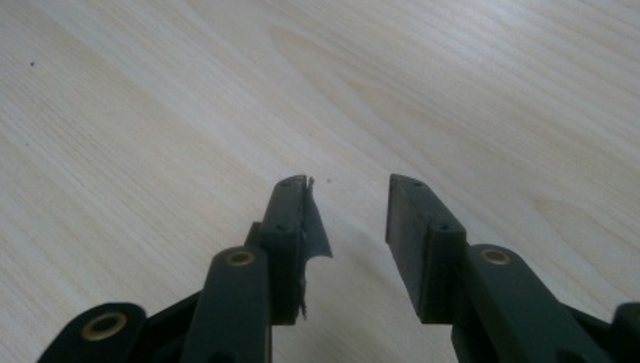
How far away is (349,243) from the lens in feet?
0.448

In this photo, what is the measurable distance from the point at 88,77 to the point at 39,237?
0.078m

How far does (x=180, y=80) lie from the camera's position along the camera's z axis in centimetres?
16.1

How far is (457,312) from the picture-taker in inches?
2.75

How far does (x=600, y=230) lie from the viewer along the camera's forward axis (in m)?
0.136

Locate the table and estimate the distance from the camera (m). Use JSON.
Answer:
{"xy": [143, 110], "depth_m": 0.157}

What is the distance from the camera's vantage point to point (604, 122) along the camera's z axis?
0.493 ft

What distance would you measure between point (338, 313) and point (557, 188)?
4.10 inches

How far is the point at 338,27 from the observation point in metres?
0.169

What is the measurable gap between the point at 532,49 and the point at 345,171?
0.363 ft

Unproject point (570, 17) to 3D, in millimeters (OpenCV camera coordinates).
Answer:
(124, -81, 168)

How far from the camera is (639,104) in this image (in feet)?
0.501

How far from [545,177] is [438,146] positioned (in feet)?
0.149

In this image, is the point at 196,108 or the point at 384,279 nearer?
the point at 384,279

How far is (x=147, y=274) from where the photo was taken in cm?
13.4

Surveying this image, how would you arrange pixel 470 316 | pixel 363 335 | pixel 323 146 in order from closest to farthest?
pixel 470 316, pixel 363 335, pixel 323 146

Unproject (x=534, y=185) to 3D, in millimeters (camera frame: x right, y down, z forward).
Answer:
(90, 2, 142)

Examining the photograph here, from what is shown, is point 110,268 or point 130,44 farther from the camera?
point 130,44
